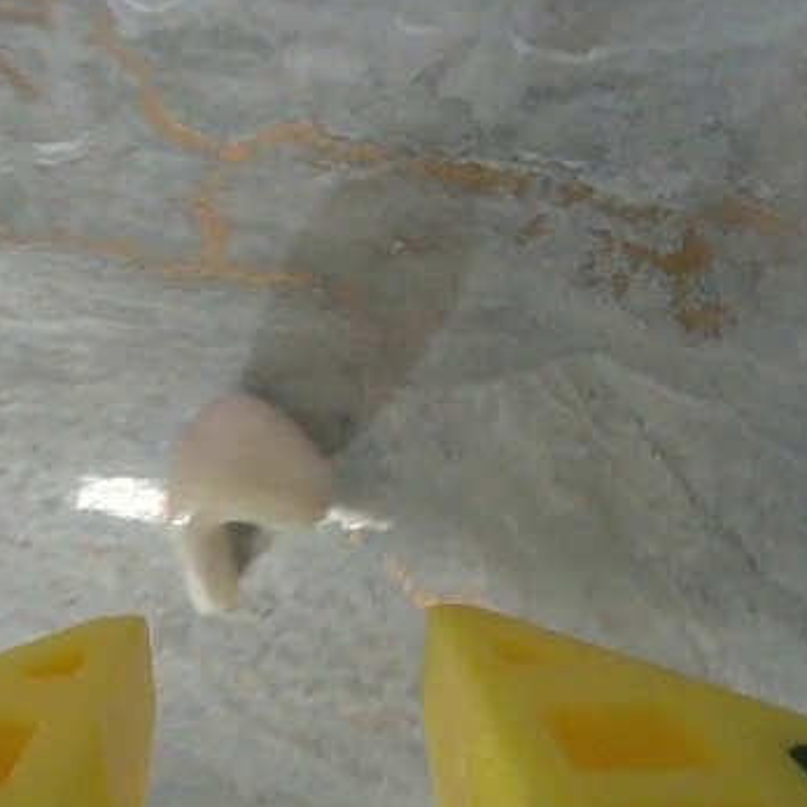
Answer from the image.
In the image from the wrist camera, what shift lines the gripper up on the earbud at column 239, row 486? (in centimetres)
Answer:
Left: 0.6 centimeters; up: 0.8 centimeters.
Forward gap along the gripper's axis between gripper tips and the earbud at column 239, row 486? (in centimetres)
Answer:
1.9 centimeters.
